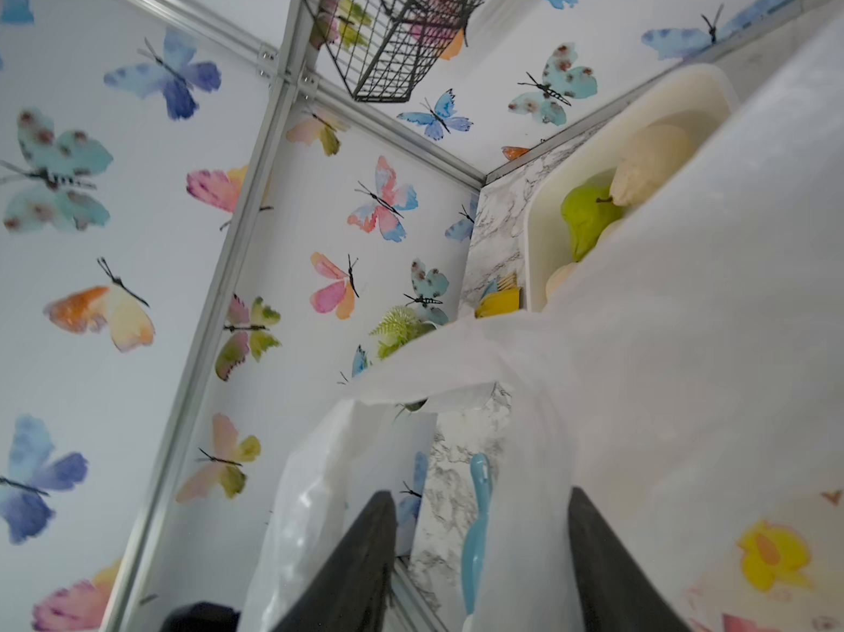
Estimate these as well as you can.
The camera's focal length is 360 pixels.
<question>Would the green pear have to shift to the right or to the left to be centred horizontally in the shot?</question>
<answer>left</answer>
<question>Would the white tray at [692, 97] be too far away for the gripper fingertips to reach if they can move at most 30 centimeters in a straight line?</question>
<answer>yes</answer>
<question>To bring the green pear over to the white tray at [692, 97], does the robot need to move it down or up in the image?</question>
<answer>up</answer>
